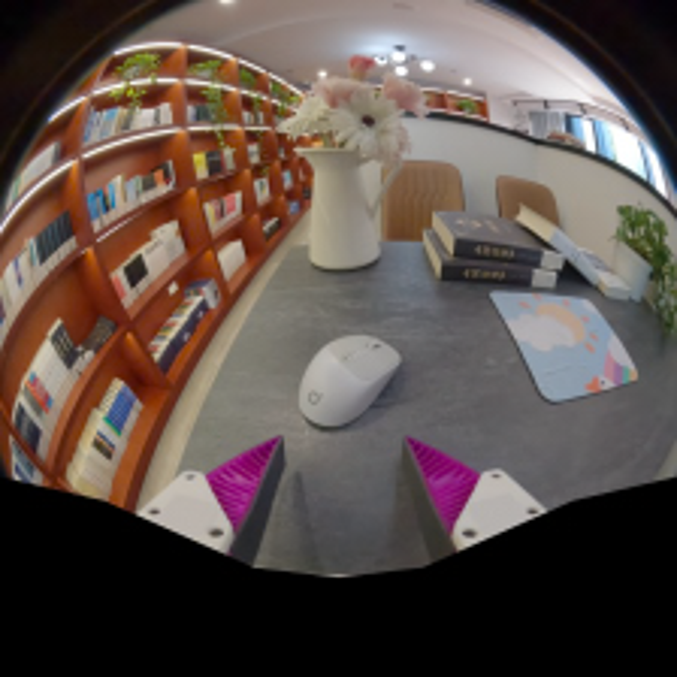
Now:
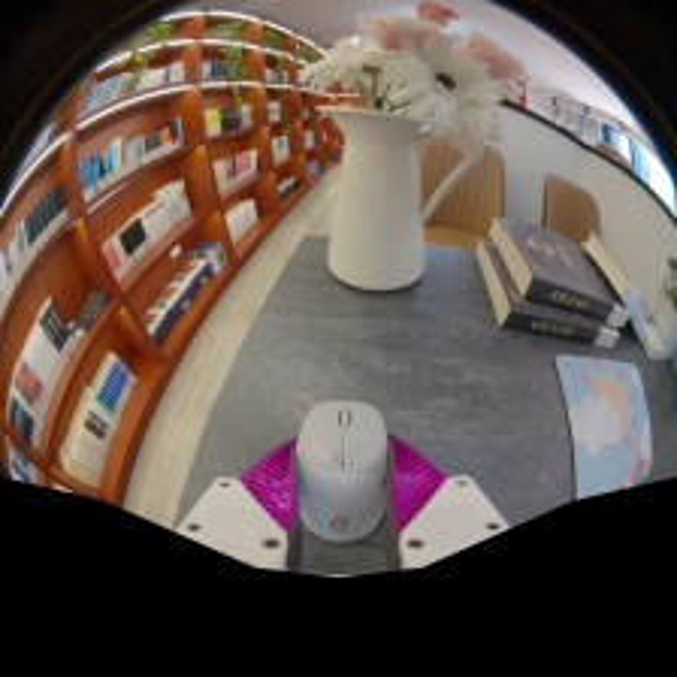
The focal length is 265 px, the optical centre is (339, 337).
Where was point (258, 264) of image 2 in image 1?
[250, 299]
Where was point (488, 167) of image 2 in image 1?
[447, 183]
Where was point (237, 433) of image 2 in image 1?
[251, 353]
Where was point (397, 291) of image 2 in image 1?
[361, 268]
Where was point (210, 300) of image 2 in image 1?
[207, 333]
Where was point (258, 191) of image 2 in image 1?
[245, 231]
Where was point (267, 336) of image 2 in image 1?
[270, 302]
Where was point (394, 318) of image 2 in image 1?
[358, 283]
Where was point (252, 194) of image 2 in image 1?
[239, 234]
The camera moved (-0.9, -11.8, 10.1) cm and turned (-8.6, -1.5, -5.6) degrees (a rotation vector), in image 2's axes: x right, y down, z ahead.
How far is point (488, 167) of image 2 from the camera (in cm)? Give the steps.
Same point in image 1: (447, 183)
Lens distortion: too large to triangulate
Depth ~ 79.4 cm
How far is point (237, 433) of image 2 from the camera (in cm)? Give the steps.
Same point in image 1: (251, 353)
Lens distortion: too large to triangulate
Depth ~ 20.1 cm
